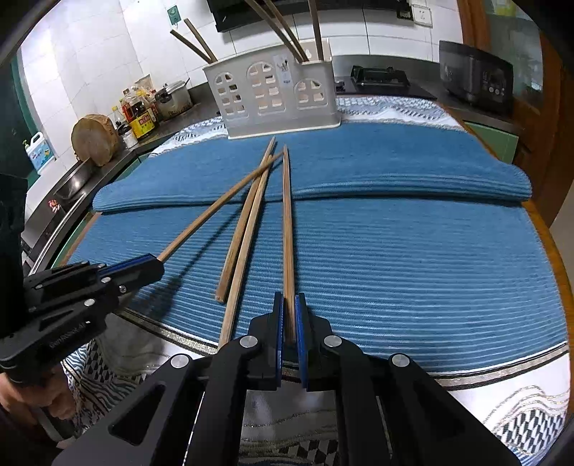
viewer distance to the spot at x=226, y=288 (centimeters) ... 15.3
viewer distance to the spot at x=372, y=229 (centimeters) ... 16.3
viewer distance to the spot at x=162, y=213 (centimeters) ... 25.2
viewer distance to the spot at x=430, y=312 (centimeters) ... 11.1
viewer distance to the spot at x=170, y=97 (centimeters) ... 81.6
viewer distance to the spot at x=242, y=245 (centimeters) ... 17.2
